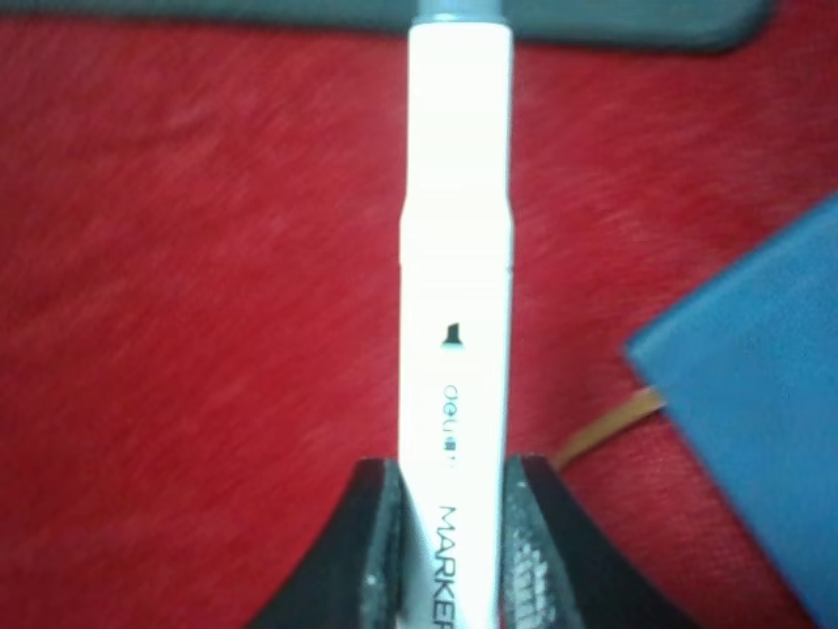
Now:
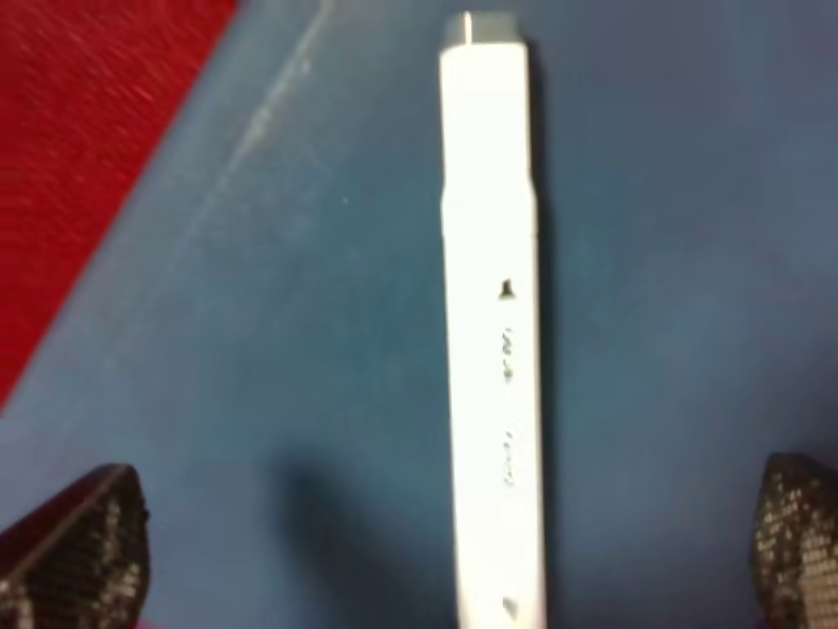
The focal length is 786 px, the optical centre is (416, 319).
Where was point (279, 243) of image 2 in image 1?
out of view
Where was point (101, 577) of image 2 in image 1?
on the gripper
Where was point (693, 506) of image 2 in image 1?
out of view
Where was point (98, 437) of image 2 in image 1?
[798, 310]
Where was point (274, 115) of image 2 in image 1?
out of view
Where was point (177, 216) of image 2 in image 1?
out of view
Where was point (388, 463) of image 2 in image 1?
out of view
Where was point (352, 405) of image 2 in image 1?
out of view
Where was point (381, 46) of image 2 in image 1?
out of view
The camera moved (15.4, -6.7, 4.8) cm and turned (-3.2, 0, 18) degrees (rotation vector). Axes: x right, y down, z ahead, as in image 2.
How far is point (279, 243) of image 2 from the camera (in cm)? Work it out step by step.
Match in image 1: out of view, so can't triangulate
Estimated depth ≈ 14.6 cm
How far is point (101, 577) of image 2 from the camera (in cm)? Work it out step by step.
Match in image 1: it moves with the camera, so can't triangulate
Estimated depth ≈ 10.5 cm
